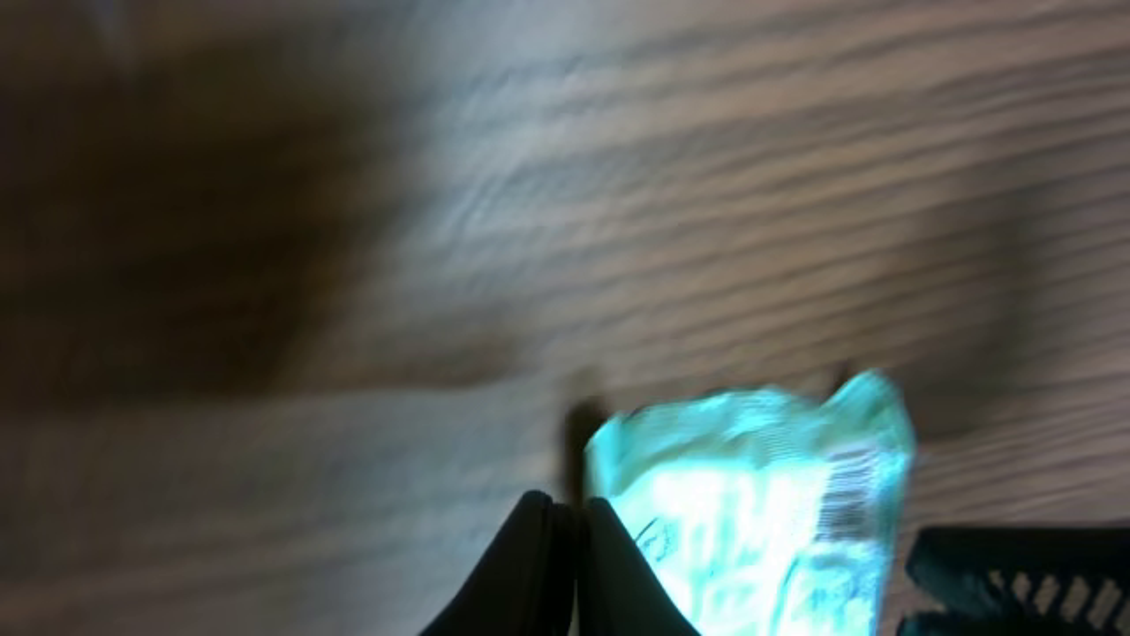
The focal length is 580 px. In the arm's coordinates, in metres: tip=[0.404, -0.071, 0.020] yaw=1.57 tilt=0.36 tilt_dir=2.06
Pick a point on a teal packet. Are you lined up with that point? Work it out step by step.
Teal packet: at (747, 477)
Where the gripper would land: (521, 443)
Offset right in the picture ≈ 0.052 m
Offset up in the picture ≈ -0.013 m
Picture right, in the arm's axes = (cos(yaw), sin(yaw)) = (cos(1.57), sin(1.57)) = (0.001, 1.000)
Picture up, in the arm's axes = (-sin(yaw), cos(yaw)) = (-1.000, 0.001)
Move = offset right × picture right + offset up × picture up = 0.052 × (0.001, 1.000) + (-0.013) × (-1.000, 0.001) = (0.013, 0.052) m
Target = tip + move = (0.404, -0.071) + (0.013, 0.052) = (0.417, -0.019) m
Distance to move = √(0.013² + 0.052²) = 0.054 m
Lined up (within 0.02 m)? 0.054 ≥ 0.02, so no
